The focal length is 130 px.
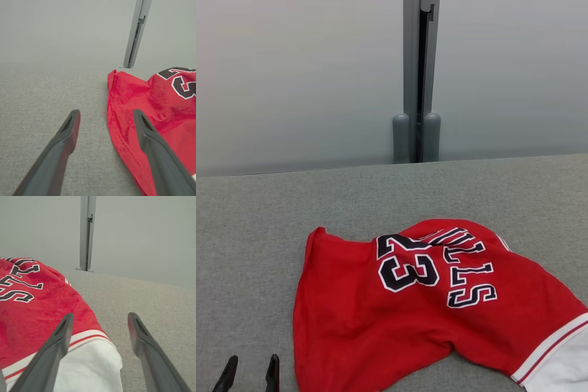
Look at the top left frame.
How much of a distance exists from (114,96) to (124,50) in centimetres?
53.7

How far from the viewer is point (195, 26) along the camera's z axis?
0.642 meters

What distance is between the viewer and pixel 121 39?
0.677 metres

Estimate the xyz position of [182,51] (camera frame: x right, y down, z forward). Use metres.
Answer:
(0.491, -0.274, 0.727)

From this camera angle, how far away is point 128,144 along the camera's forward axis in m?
0.179

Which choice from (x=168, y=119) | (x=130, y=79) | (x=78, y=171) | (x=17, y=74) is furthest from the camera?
(x=17, y=74)

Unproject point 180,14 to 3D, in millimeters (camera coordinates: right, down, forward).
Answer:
(407, -414, 606)

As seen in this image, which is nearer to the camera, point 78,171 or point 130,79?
point 78,171

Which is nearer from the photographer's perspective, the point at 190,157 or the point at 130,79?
the point at 190,157

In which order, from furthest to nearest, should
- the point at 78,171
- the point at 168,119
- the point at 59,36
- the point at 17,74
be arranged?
the point at 59,36 > the point at 17,74 > the point at 168,119 > the point at 78,171

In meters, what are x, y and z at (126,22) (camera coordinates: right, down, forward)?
(0.137, -0.368, 0.629)

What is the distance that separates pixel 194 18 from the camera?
2.034 feet

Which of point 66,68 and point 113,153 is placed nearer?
point 113,153

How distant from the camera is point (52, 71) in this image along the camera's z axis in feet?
1.209

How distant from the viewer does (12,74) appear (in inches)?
13.40

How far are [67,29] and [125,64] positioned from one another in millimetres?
358

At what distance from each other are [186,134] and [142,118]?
150mm

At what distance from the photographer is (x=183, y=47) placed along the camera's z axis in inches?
28.12

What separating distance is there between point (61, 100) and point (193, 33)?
0.800 metres

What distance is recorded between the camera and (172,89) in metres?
0.220

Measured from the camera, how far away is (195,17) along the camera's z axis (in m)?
0.615

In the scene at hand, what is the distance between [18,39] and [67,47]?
230 millimetres

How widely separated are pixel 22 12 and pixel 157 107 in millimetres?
687
